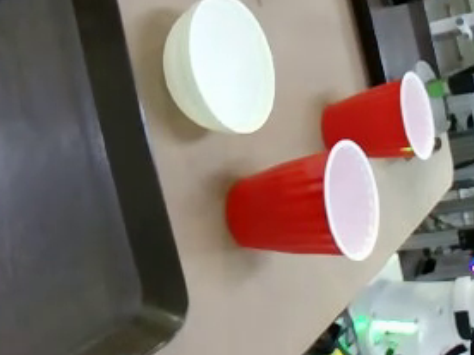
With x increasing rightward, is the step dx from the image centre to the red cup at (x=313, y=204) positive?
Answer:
Yes.
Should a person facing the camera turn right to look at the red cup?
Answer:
No.
